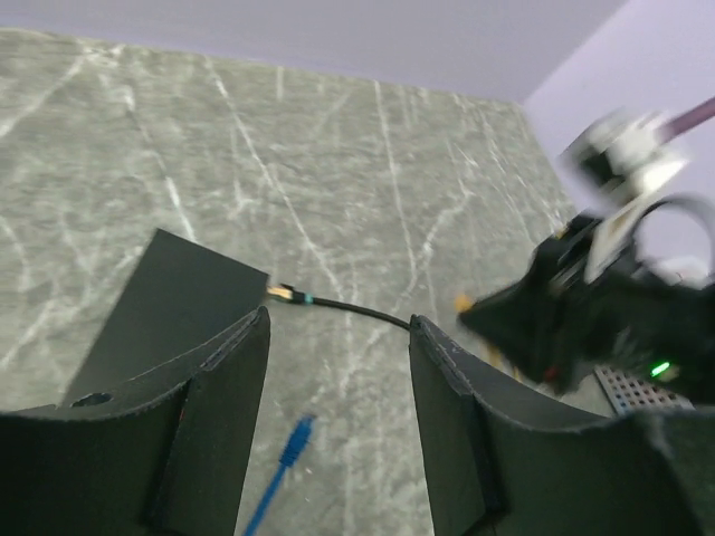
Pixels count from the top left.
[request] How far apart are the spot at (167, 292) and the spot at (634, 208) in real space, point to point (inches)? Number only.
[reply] 12
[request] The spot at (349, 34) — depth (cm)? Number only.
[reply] 54
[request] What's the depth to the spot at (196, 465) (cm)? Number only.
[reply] 8
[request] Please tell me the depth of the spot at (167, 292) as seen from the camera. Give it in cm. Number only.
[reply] 33
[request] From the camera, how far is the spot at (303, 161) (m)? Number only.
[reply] 0.49
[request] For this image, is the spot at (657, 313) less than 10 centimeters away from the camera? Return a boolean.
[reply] false
